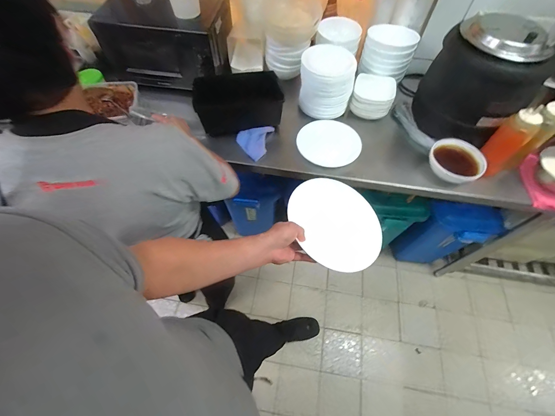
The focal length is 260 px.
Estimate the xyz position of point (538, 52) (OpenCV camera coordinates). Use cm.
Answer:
(74.7, -44.7, 75.6)

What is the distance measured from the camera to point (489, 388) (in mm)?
1493

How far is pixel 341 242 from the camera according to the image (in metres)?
0.658

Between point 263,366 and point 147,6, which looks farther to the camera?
point 263,366

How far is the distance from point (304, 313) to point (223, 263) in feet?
4.064

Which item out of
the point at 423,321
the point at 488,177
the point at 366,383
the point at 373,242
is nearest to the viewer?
the point at 373,242

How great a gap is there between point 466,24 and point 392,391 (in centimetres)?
166.5

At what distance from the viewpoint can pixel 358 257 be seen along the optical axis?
2.110ft

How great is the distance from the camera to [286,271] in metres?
1.708

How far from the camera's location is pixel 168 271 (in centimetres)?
43.0

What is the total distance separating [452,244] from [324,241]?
1181 mm

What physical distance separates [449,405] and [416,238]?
0.852m

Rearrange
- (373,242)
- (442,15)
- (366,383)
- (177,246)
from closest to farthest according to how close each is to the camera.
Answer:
(177,246)
(373,242)
(442,15)
(366,383)

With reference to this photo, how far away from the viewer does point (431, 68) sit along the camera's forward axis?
959 millimetres

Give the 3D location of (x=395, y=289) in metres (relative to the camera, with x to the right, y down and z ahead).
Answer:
(0.747, 0.517, 1.676)

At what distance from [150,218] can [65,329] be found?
232 millimetres

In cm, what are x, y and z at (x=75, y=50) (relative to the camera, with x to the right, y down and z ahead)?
(-86.1, -67.2, 112.7)

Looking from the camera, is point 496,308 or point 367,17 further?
point 496,308

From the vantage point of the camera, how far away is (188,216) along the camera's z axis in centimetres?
67.1

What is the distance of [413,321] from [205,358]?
5.079 feet

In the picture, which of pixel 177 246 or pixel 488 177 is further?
pixel 488 177

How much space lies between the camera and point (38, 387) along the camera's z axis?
0.347 m

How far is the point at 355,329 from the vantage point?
155.6 cm
